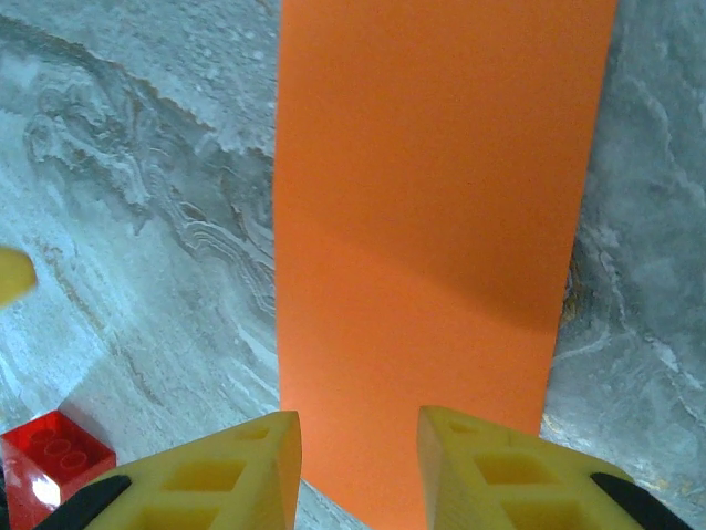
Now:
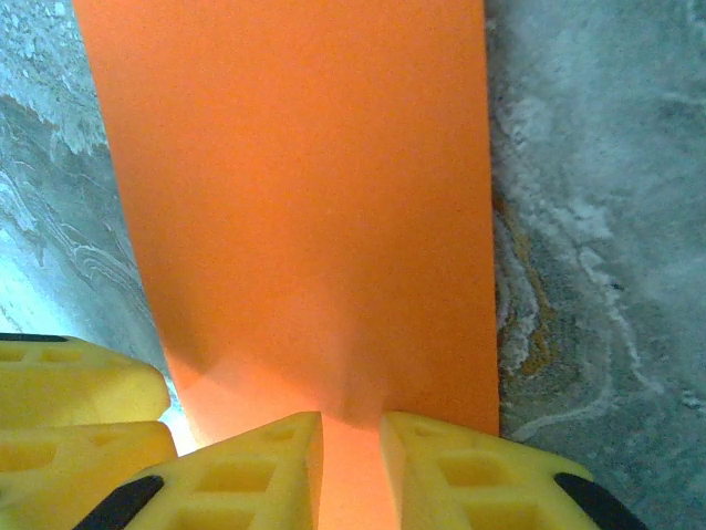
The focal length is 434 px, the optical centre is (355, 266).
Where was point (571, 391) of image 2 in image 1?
[584, 335]
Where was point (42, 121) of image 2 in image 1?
[199, 123]
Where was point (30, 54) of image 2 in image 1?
[211, 77]
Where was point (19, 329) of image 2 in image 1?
[72, 291]
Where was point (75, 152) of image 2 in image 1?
[225, 150]
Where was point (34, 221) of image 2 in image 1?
[147, 197]
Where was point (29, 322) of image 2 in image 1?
[90, 285]
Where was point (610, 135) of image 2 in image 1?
[624, 195]
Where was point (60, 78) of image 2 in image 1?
[235, 97]
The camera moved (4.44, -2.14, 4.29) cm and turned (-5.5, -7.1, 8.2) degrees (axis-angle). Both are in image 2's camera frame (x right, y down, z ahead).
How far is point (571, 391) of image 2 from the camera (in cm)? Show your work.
In image 1: (584, 335)
Lens distortion: small
Without the rotation = (584, 335) rotated by (5.5, 7.1, -8.2) degrees = (661, 257)
Shift in y = 257 − 391 = -134 px
Pixels from centre = 257 − 266 = -9 px
Depth = (focal length × move down − pixels from centre × move ahead) ÷ shift = (434 × (-2.14) − (-9) × 4.29) ÷ (-134) = (-928.76 − (-38.61)) ÷ (-134) = -890.15 ÷ (-134) = 6.6 cm
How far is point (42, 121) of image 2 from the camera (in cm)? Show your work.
In image 1: (199, 123)
Lens distortion: small
Without the rotation = (199, 123) rotated by (5.5, 7.1, -8.2) degrees = (232, 102)
Shift in x = 232 − 42 = 190 px
Pixels from centre = 232 − 355 = -123 px
Depth = (focal length × move right − pixels from centre × move ahead) ÷ shift = (434 × 4.44 − (-123) × 4.29) ÷ 190 = (1926.96 − (-527.67)) ÷ 190 = 2454.63 ÷ 190 = 12.9 cm
